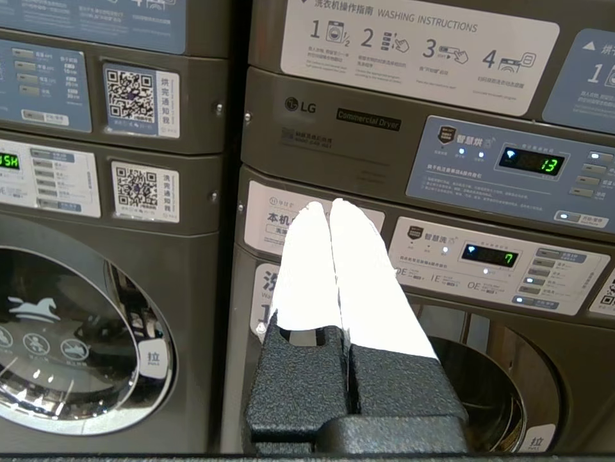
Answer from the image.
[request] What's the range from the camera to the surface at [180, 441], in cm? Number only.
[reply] 91.6
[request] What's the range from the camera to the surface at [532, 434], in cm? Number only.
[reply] 76.5
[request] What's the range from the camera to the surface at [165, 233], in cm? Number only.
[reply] 64.3
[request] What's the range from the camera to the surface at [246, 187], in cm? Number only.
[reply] 58.8
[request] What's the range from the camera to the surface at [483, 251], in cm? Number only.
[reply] 56.1
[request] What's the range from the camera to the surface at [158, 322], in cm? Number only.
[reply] 73.7
